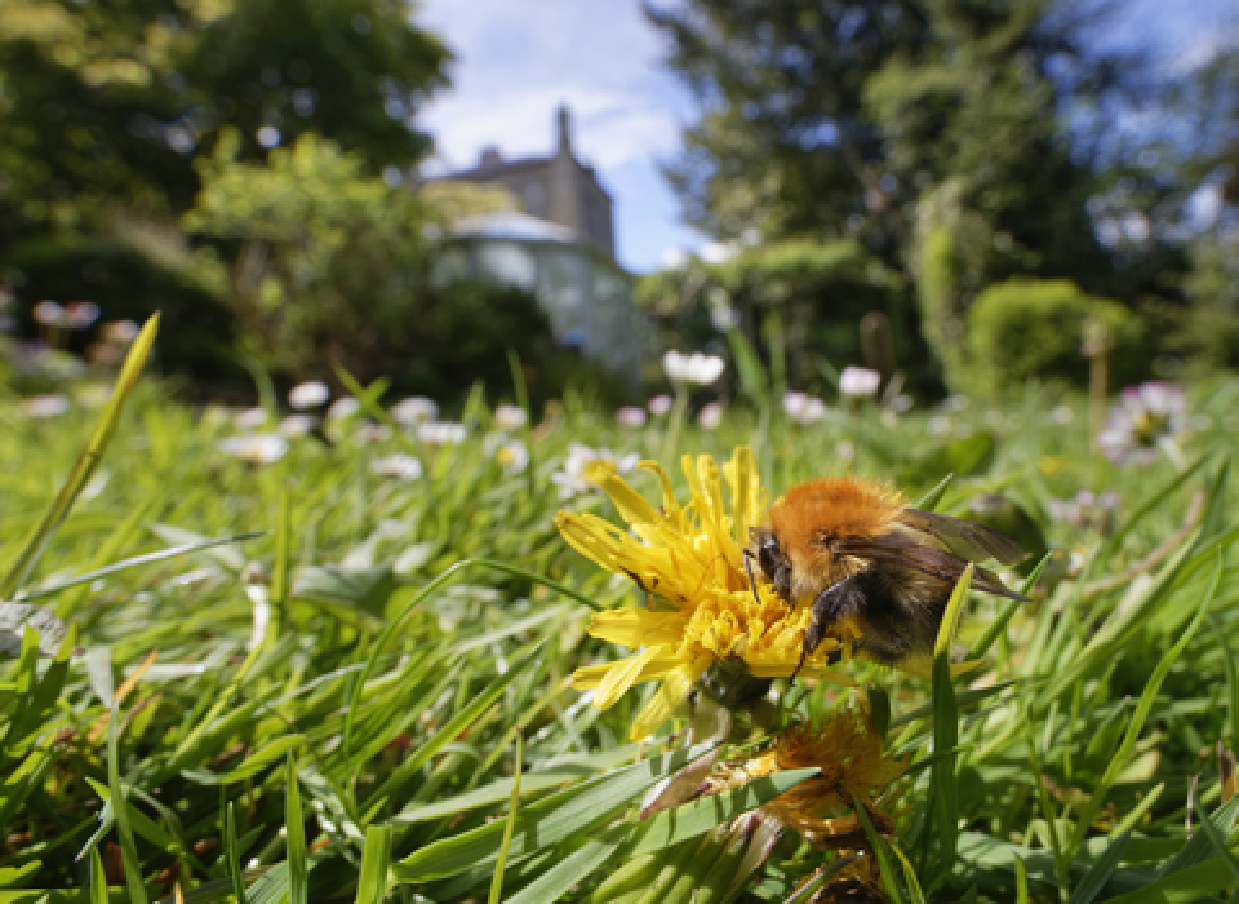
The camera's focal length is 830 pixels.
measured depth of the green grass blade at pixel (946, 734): 4.4cm
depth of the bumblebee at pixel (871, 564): 4.8cm
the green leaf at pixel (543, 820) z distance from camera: 4.7cm
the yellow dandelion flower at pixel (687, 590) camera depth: 5.1cm
